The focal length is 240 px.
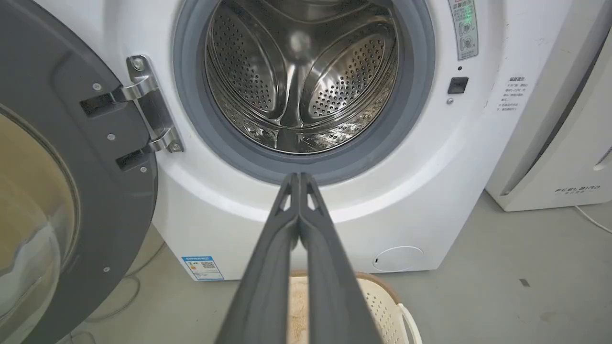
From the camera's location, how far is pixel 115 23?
25.3 cm

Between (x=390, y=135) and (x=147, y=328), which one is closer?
(x=390, y=135)

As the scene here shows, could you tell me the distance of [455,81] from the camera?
302 mm

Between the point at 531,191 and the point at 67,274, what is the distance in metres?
1.022

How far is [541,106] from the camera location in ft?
1.782

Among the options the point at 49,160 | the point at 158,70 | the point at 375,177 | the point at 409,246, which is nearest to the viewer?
the point at 49,160

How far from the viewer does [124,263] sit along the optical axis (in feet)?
1.101

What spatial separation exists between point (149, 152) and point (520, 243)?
35.70 inches

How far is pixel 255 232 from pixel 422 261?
0.392 m

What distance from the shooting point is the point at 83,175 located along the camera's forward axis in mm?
262

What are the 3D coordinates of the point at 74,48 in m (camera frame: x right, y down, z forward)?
(-0.226, -0.118, 0.217)

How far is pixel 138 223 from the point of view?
329 mm

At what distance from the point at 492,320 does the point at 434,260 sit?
0.172 metres

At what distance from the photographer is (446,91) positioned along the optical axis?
311 millimetres

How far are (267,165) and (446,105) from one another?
292 millimetres

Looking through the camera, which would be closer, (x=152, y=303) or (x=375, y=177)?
(x=375, y=177)

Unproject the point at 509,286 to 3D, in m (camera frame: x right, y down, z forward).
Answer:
(0.505, 0.291, 0.538)

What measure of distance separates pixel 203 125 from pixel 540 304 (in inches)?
31.74

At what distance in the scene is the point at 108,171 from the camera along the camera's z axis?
0.914ft

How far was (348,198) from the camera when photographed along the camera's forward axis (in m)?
0.431

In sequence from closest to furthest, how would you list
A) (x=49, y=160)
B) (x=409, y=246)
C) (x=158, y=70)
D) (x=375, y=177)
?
1. (x=49, y=160)
2. (x=158, y=70)
3. (x=375, y=177)
4. (x=409, y=246)

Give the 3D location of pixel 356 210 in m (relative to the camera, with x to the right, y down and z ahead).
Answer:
(0.101, 0.082, 0.434)
